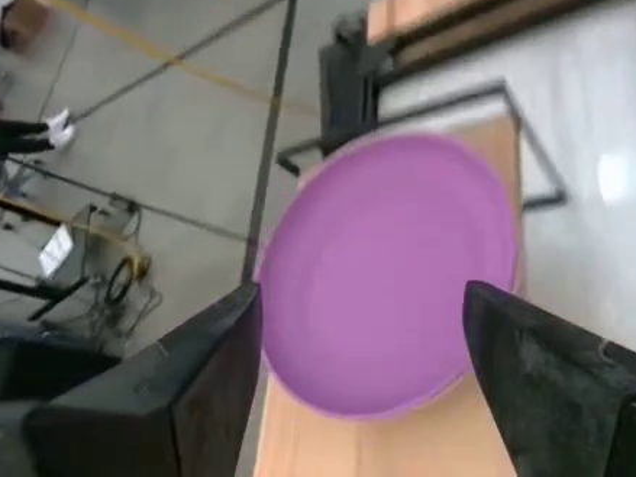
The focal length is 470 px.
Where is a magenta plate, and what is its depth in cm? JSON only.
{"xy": [397, 228], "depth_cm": 30.7}
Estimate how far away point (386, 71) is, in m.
0.600
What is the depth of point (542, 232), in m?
0.416
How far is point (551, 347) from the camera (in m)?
0.070
